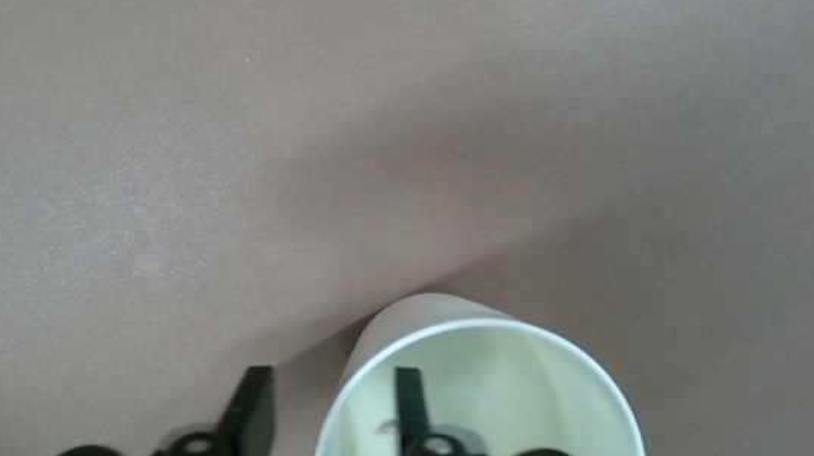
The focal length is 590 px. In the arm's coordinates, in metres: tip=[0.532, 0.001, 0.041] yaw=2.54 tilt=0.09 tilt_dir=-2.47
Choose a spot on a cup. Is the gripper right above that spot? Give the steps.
Cup: at (508, 386)
Going straight down, the gripper lands at: (331, 421)
Offset right in the image ≈ 0.060 m
Offset up in the image ≈ -0.004 m
Image right, in the arm's axes = (cos(yaw), sin(yaw)) = (cos(2.54), sin(2.54)) = (-0.824, 0.566)
Image up, in the arm's axes = (-sin(yaw), cos(yaw)) = (-0.566, -0.824)
Move = offset right × image right + offset up × image up = 0.060 × (-0.824, 0.566) + (-0.004) × (-0.566, -0.824) = (-0.047, 0.037) m
Target = tip + move = (0.532, 0.001) + (-0.047, 0.037) = (0.485, 0.038) m
Length of the move = √((-0.047)² + 0.037²) = 0.060 m
Lined up (within 0.02 m)? 0.060 ≥ 0.02, so no
